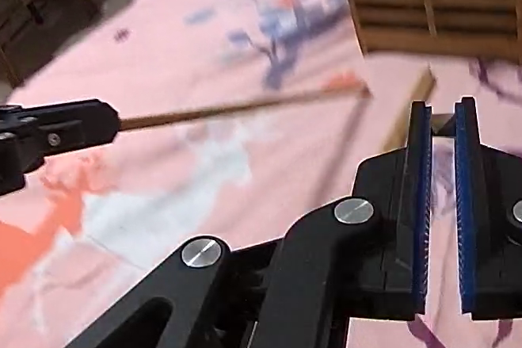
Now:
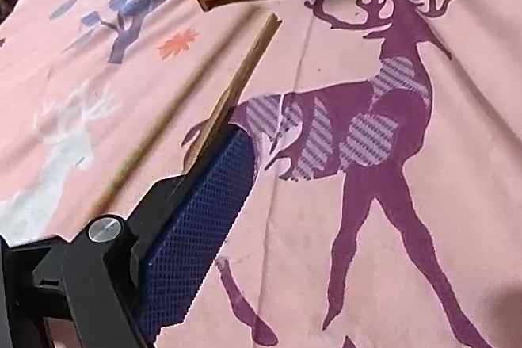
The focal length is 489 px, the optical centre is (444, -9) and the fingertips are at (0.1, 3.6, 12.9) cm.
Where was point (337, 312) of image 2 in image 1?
[505, 335]
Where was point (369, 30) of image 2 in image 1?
out of view
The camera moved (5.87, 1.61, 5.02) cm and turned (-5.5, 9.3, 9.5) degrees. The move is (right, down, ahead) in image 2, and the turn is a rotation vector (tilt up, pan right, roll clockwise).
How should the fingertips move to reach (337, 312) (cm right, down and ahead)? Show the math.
Match in image 1: (505, 335)
Lens distortion: too large to triangulate
Depth by eye ≈ 14.4 cm
Right of the camera ≈ -3.8 cm
Down from the camera ≈ 11.5 cm
Offset = (right, down, depth) - fingertips = (-3.8, 11.5, 14.4) - (0.1, 3.6, 12.9) = (-3.9, 7.9, 1.5) cm
If I closed now, would that point be between the fingertips? no
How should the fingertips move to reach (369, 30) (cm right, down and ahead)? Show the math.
Match in image 1: out of view, so can't triangulate
Depth by eye ≈ 27.5 cm
Right of the camera = (x - centre x) × depth / focal length = (369 - 444) × 27.5 / 489 = -4.2 cm
Down from the camera = (y - centre y) × depth / focal length = (30 - (-9)) × 27.5 / 489 = 2.2 cm
Offset = (right, down, depth) - fingertips = (-4.2, 2.2, 27.5) - (0.1, 3.6, 12.9) = (-4.3, -1.4, 14.6) cm
If I closed now, would that point be between the fingertips? no
